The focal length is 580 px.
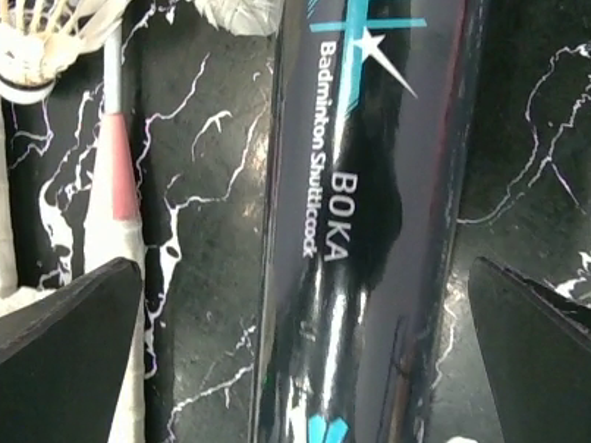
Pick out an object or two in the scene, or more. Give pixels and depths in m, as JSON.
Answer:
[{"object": "tube", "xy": [380, 135], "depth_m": 0.159}]

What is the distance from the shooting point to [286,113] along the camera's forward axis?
0.568ft

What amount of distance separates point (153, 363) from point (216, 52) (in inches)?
6.01

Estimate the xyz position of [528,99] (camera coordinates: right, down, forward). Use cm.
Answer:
(8.5, -4.5, 20.4)

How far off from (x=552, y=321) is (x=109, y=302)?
91mm

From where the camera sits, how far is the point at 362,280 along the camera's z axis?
6.72 inches

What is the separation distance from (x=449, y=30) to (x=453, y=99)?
0.063 feet

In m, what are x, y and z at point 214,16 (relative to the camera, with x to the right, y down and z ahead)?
(-0.031, -0.080, 0.222)

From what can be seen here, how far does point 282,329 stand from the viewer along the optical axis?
7.35 inches

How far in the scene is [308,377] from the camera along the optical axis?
0.18 m

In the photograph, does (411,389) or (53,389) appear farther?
(411,389)

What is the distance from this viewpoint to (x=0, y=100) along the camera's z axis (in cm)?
26.3

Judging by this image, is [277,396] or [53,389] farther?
[277,396]

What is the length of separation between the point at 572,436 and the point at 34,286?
269 millimetres

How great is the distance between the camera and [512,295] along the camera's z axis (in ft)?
0.39

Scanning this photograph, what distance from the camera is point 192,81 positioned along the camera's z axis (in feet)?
0.80

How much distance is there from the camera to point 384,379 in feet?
0.59

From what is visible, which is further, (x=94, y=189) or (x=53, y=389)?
(x=94, y=189)
